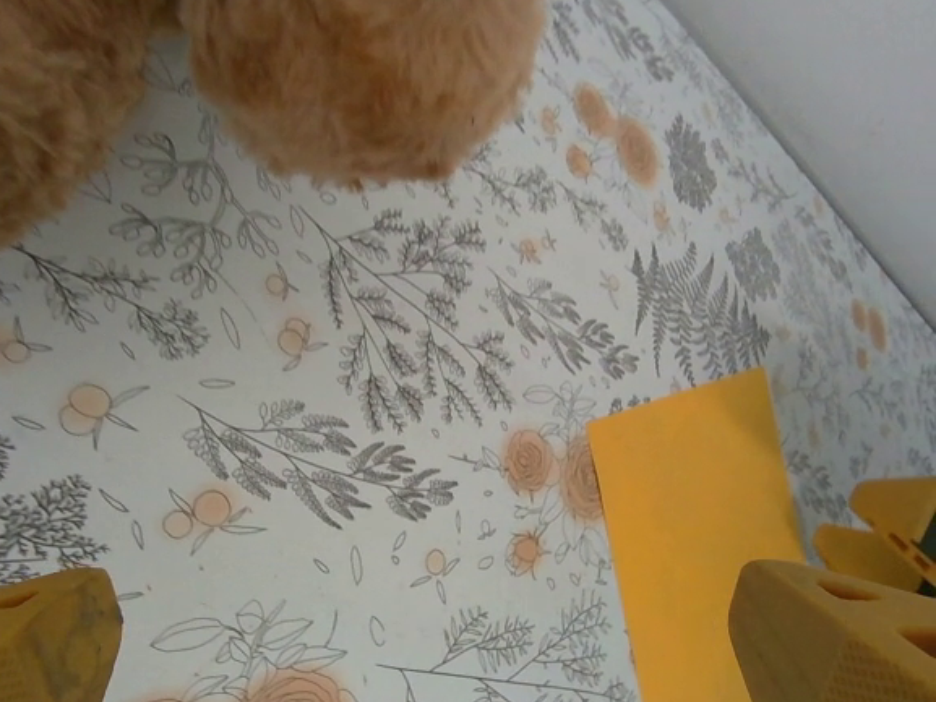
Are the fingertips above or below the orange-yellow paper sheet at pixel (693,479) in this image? Below.
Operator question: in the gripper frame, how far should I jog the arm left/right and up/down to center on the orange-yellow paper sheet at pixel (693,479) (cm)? Right by 15.4 centimeters, down by 14.2 centimeters.
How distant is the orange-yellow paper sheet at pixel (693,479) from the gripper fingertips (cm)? Approximately 30.8 centimeters.
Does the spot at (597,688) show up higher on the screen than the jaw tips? No.
